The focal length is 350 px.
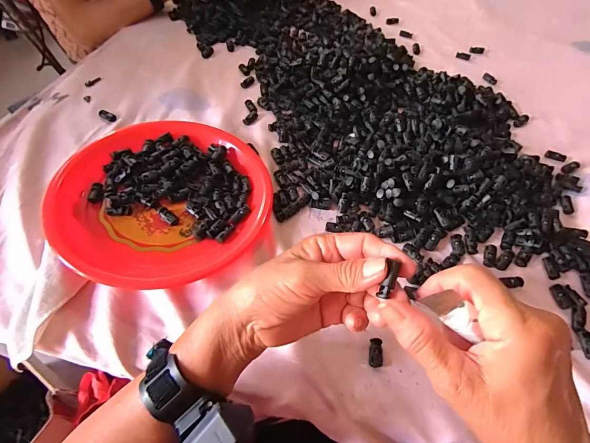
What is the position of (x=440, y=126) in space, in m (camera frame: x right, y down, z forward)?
(0.208, -0.137, 0.496)

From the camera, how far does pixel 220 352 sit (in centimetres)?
26.2

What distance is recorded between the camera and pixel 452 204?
0.442m

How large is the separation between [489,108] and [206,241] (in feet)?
1.599

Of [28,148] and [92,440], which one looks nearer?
[92,440]

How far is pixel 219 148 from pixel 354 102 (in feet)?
0.751

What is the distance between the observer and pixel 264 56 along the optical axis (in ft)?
2.068

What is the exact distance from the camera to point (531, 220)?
43.1 cm

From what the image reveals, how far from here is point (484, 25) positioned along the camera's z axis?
2.383 ft

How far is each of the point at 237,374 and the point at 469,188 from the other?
0.357 meters

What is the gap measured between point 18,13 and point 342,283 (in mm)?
1033

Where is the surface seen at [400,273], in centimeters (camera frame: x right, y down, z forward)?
(7.1, 3.6, 23.4)

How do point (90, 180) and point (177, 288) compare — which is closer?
point (177, 288)

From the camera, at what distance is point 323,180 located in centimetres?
47.1

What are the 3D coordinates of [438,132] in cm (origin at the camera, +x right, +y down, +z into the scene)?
(20.5, -12.7, 49.3)

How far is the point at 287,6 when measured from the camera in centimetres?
72.8

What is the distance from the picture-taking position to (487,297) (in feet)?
0.658

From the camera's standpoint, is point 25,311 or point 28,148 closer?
point 25,311

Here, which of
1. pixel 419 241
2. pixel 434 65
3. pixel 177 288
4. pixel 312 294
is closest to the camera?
pixel 312 294

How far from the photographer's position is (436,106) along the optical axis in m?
0.552

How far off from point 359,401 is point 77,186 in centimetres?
39.9

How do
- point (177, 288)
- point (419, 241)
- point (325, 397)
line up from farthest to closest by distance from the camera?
point (419, 241) → point (177, 288) → point (325, 397)

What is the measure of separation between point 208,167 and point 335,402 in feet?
1.059
